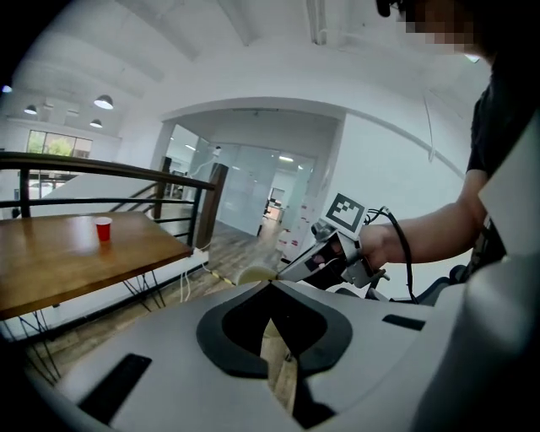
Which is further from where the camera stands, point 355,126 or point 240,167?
point 240,167

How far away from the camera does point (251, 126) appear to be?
2.951 meters

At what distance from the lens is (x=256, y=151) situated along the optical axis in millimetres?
3234

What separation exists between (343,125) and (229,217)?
329.3cm

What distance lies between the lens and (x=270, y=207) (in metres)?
3.325

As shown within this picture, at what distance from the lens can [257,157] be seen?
3239 mm

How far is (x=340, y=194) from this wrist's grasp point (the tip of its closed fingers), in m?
0.166

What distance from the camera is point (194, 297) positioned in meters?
0.981

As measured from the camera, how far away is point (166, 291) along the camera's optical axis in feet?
2.916

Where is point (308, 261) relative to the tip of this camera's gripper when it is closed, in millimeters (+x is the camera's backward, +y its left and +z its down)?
(-82, -54, 15)

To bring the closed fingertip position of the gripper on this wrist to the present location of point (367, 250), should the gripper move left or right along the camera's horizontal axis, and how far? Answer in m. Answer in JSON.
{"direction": "right", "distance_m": 0.147}

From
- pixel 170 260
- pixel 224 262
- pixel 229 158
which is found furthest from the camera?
pixel 229 158

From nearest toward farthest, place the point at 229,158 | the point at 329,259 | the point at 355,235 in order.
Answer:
the point at 355,235 → the point at 329,259 → the point at 229,158

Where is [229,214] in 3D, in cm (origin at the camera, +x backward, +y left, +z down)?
(-356.0, 112.0, -11.4)

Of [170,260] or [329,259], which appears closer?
[329,259]

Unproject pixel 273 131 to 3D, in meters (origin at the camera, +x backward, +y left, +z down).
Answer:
(-2.887, -0.118, -2.235)

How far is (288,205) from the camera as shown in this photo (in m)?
3.111

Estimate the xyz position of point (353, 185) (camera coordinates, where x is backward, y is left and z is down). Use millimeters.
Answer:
(-1001, -756, -300)

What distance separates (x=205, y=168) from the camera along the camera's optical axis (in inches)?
146.70

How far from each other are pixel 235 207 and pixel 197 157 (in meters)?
2.064

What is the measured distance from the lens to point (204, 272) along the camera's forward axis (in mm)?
1380

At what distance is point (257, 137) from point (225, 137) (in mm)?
1070

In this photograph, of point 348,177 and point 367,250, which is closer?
point 367,250

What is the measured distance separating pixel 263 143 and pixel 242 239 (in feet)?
8.134

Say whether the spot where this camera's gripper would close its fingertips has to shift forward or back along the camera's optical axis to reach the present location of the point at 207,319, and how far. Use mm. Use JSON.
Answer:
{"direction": "back", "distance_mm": 53}

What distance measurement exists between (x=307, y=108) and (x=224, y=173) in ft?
4.002

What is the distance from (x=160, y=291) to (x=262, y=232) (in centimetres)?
314.5
